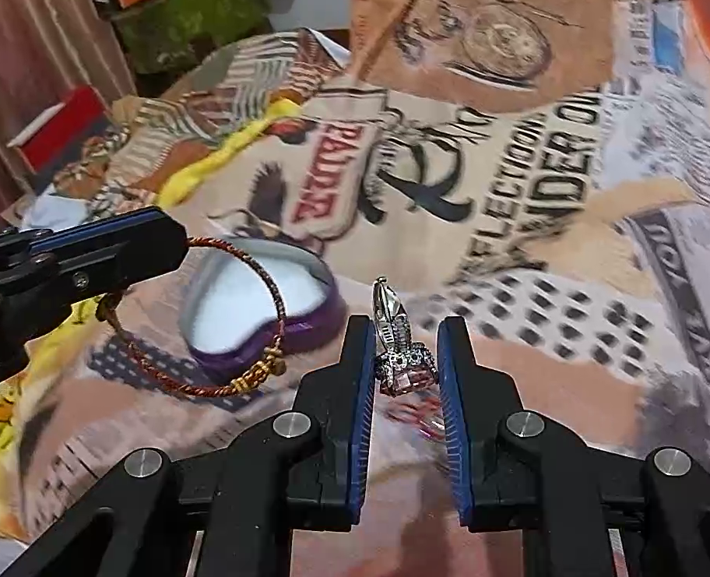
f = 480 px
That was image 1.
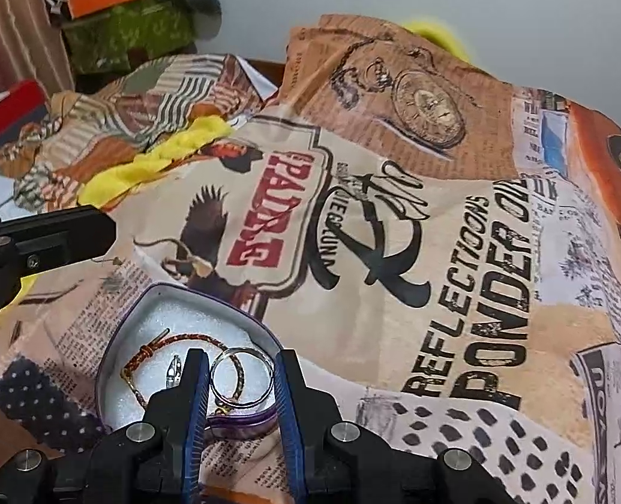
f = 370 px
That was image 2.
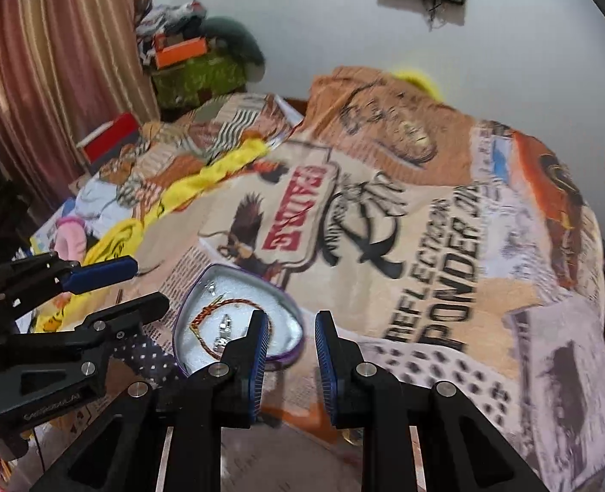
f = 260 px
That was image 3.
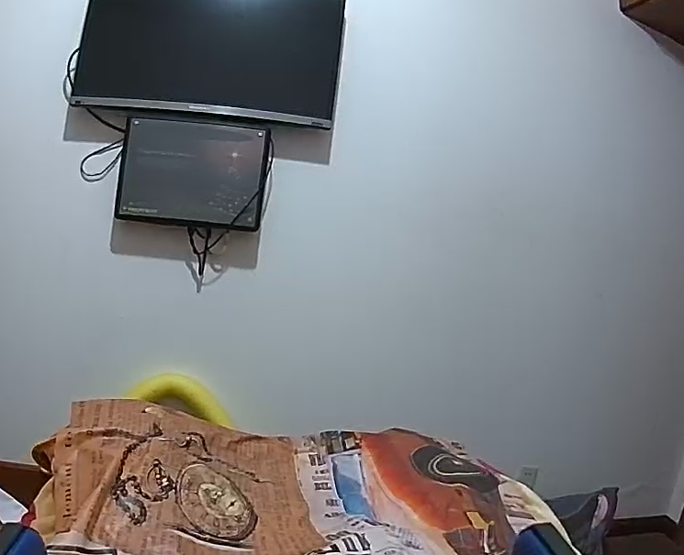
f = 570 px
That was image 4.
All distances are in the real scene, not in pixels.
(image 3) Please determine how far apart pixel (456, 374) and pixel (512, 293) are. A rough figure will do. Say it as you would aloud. Eleven centimetres.
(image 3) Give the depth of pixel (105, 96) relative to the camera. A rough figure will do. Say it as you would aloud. One hundred ten centimetres.
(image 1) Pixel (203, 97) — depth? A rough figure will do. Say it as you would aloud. One hundred five centimetres.
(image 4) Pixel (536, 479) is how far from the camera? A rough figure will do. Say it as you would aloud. One hundred eighty-seven centimetres.
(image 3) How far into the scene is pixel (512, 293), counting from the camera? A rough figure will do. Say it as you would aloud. Nineteen centimetres.
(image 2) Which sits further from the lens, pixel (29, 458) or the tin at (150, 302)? The tin at (150, 302).
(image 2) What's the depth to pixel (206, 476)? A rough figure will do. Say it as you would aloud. Sixteen centimetres.
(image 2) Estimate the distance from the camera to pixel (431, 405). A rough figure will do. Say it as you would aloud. Eighteen centimetres.
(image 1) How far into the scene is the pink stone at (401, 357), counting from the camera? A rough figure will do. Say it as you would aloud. Twelve centimetres.
